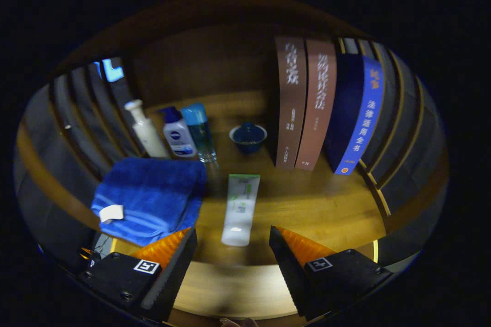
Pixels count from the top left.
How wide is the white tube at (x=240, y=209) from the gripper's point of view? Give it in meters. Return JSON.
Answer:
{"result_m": 0.042}
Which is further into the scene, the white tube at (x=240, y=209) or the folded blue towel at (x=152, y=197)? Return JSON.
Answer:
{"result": "white tube"}
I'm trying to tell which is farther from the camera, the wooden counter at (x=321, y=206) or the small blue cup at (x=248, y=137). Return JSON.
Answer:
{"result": "small blue cup"}
